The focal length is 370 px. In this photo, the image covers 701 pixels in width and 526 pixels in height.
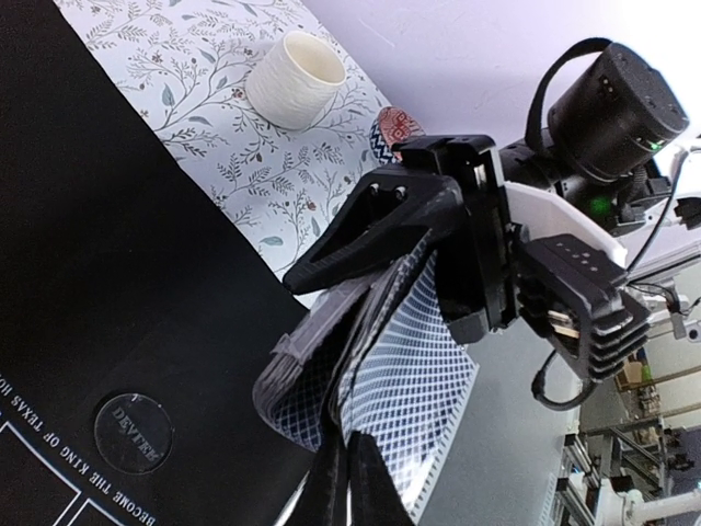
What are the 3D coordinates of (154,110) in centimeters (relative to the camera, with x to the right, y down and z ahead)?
(-19.4, -14.9, 32.2)

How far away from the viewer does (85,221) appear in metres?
0.248

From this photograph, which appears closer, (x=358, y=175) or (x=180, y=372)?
(x=180, y=372)

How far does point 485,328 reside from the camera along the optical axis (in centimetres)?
17.1

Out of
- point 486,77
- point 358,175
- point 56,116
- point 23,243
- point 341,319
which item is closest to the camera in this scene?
point 341,319

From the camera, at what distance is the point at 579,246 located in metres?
0.113

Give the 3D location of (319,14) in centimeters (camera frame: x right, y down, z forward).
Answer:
(-5.7, -48.9, 64.1)

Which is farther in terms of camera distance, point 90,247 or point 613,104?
point 90,247

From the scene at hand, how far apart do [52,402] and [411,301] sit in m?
0.248

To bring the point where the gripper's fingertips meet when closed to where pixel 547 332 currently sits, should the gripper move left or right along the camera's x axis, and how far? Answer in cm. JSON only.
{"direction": "right", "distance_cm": 7.3}

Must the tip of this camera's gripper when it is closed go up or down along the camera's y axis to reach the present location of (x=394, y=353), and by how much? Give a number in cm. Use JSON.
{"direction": "up", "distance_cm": 2.1}

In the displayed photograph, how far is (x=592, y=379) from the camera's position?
9.8 cm

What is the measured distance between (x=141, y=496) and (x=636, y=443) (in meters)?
3.929

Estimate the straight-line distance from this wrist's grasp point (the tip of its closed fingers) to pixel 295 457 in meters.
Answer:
0.225

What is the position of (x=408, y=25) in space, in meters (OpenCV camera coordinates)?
(0.111, -0.426, 0.590)

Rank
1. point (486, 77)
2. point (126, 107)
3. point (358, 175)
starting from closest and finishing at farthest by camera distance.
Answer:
point (126, 107) → point (358, 175) → point (486, 77)

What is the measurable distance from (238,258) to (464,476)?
0.394m

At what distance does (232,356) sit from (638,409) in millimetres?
5167

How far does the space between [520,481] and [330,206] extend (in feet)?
1.755

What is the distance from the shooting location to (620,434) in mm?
2565

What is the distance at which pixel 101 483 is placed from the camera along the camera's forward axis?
0.616 feet

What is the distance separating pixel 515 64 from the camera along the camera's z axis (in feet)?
1.781

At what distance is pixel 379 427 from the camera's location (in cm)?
10.4

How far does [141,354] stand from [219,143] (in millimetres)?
226

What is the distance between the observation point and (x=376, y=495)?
0.062 metres

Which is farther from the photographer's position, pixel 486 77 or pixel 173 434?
pixel 486 77

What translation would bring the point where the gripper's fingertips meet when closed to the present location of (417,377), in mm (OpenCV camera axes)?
(25, -9, 33)
